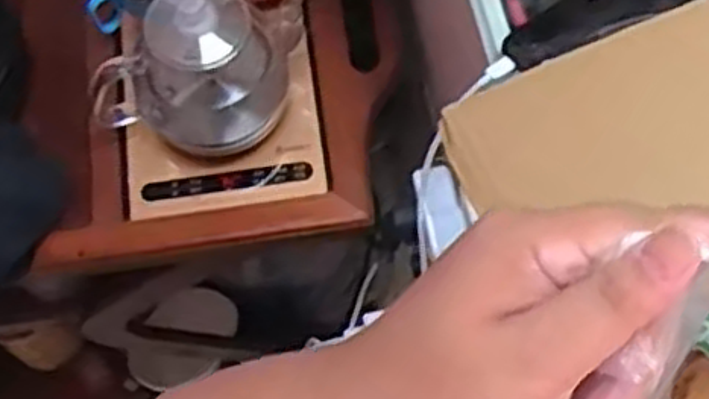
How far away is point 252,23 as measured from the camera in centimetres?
88.2

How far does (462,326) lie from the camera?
0.287m

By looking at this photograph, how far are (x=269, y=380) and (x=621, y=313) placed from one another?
116 millimetres

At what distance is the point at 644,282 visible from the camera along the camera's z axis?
28.2 centimetres

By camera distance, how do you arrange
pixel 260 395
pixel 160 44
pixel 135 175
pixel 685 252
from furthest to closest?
1. pixel 135 175
2. pixel 160 44
3. pixel 260 395
4. pixel 685 252

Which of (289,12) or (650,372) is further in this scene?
(289,12)

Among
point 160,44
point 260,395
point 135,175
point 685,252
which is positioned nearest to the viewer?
point 685,252

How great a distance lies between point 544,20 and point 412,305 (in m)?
0.446

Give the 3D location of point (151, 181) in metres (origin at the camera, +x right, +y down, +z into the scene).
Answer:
(-0.197, -0.018, 0.959)

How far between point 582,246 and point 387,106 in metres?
0.757

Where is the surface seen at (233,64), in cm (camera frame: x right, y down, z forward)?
(-10.8, -12.0, 87.7)

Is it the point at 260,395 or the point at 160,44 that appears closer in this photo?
the point at 260,395

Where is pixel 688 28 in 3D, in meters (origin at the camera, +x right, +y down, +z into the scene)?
(0.169, -0.087, 0.498)

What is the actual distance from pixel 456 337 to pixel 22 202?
688 mm

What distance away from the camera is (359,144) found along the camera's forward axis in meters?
0.987

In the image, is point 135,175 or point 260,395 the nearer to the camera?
point 260,395

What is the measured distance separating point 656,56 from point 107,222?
0.594m

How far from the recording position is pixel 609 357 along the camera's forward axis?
29.3 cm

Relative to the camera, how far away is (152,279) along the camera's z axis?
1084mm

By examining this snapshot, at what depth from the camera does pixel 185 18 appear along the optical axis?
0.832 m

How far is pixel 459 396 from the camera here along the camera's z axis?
0.283 meters

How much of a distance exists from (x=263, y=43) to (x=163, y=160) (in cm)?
16.2

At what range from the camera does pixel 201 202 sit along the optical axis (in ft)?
3.074
